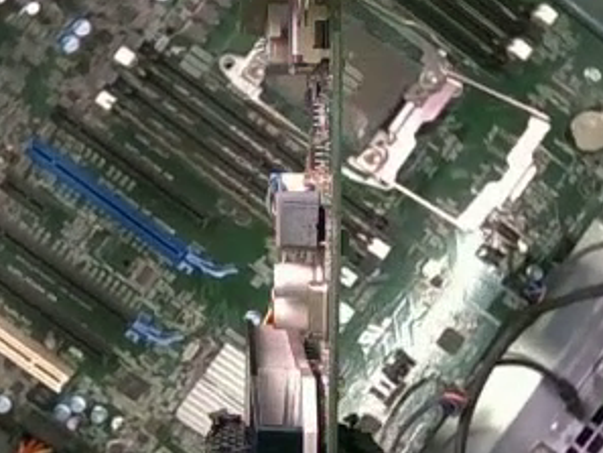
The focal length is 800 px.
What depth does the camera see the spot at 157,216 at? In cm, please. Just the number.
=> 38
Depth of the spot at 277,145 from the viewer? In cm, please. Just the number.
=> 38
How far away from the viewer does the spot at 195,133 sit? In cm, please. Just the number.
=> 38
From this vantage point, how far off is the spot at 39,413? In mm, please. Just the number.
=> 380
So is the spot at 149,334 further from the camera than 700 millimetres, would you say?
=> No
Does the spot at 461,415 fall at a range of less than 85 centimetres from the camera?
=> Yes
